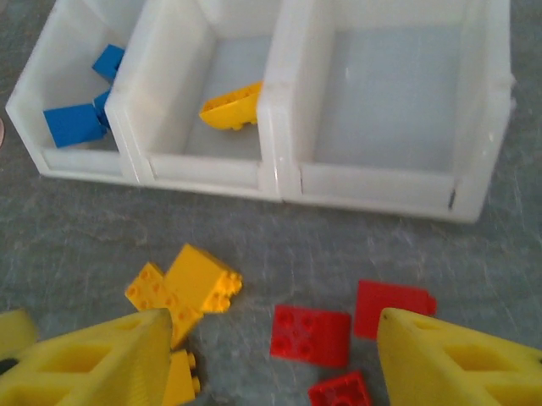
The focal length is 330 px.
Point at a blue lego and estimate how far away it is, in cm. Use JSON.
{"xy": [74, 124], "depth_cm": 28.6}
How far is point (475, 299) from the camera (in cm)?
20.2
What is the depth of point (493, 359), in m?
0.068
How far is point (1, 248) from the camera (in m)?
0.337
